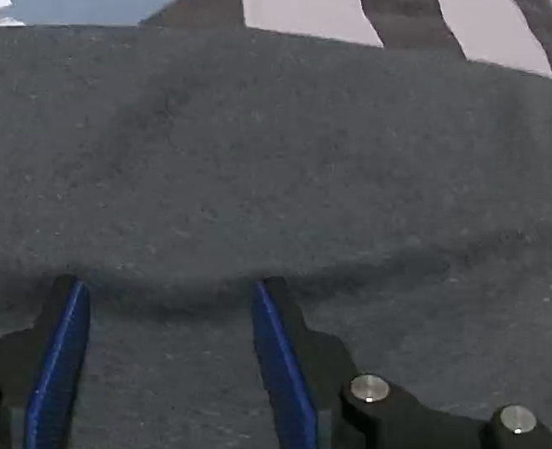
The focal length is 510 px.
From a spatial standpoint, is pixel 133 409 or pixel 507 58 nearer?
pixel 133 409

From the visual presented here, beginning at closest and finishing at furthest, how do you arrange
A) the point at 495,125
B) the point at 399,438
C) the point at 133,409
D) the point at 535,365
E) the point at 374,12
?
the point at 399,438
the point at 133,409
the point at 535,365
the point at 495,125
the point at 374,12

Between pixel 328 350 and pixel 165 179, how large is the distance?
6.1cm

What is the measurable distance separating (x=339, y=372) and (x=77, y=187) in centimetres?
7.5

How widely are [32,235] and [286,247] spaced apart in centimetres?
6.1

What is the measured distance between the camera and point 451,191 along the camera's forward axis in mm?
149

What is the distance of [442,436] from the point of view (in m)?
0.08

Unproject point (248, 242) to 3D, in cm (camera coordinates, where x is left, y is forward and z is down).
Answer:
(0.7, 12.4, 0.4)

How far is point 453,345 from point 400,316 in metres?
0.02

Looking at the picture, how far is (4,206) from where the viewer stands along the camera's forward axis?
0.11 m

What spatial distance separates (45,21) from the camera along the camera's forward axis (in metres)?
0.17

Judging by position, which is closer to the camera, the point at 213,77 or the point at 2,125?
the point at 2,125

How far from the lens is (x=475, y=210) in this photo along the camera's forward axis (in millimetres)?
149

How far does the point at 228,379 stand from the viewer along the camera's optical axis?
0.359 ft

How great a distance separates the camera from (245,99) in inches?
5.68

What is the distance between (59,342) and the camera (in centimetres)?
8.8

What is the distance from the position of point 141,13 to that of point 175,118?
0.233 ft

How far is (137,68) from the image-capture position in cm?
13.8

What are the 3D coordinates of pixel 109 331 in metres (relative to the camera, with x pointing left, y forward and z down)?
(0.035, 0.107, 0.024)

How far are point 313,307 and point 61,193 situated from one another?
0.220 ft

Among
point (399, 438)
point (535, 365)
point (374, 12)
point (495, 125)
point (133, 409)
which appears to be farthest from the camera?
point (374, 12)

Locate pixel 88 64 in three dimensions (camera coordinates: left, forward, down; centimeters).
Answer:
(5.3, 13.5, -4.6)

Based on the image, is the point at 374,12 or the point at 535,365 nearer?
the point at 535,365
